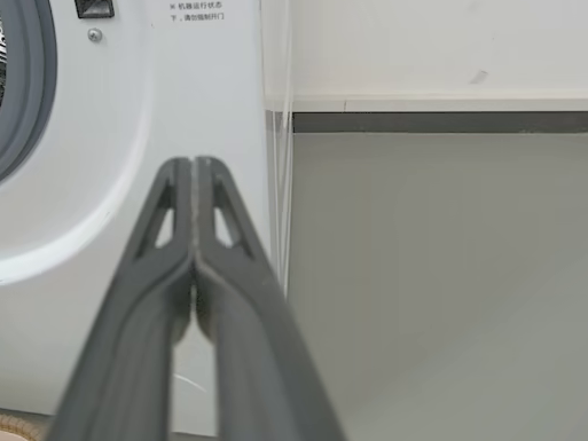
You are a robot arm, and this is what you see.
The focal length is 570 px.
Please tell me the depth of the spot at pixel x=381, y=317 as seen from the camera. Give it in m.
0.740 metres.
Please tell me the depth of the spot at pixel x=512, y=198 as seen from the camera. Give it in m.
0.898 metres.
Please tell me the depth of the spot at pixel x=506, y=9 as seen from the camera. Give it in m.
0.879 metres.
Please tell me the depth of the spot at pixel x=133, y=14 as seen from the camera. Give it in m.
0.306 metres.
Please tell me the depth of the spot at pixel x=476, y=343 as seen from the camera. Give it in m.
0.714 metres.
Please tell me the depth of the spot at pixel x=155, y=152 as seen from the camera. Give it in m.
0.350 metres.
